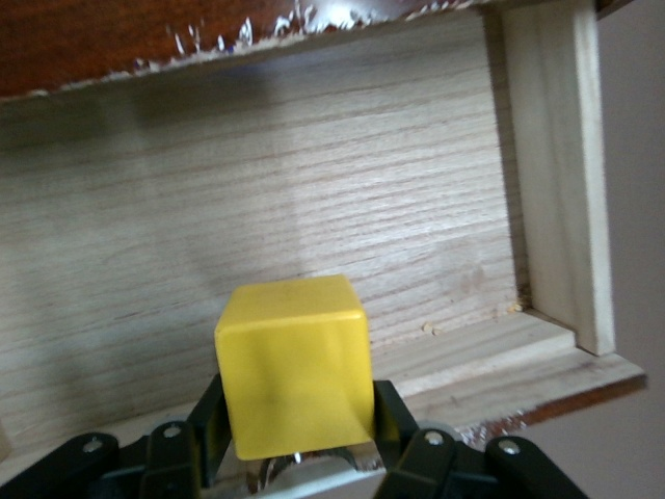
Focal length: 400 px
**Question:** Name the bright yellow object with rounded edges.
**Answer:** A yellow cube

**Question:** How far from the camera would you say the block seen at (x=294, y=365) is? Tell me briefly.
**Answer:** The distance between the lens and the block seen at (x=294, y=365) is 12.6 cm.

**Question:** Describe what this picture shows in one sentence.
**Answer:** A black gripper holds a yellow cube in front of an open wooden drawer with a pale interior and a glossy reddish-brown outer edge.

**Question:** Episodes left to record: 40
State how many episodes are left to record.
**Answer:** There are 40 episodes left to record.

